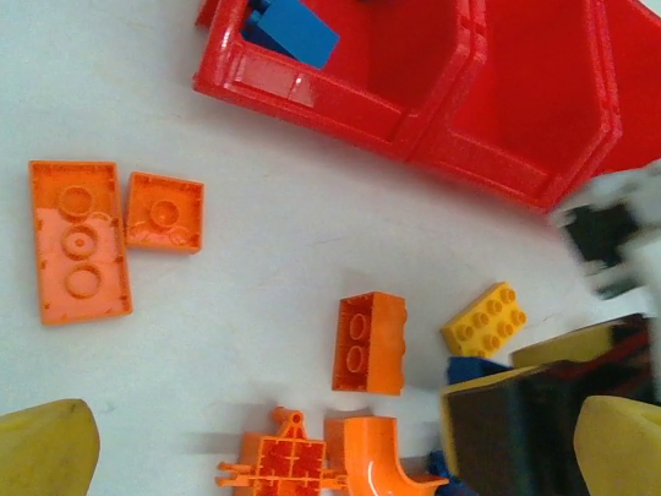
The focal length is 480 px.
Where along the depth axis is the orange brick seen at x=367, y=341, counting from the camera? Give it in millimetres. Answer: 239
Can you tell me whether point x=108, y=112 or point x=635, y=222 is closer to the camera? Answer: point x=635, y=222
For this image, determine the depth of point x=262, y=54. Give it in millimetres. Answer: 213
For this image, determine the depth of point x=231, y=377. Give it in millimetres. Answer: 220
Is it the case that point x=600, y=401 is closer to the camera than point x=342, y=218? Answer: yes
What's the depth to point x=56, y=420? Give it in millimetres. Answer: 84
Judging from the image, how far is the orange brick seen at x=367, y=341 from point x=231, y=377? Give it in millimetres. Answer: 68
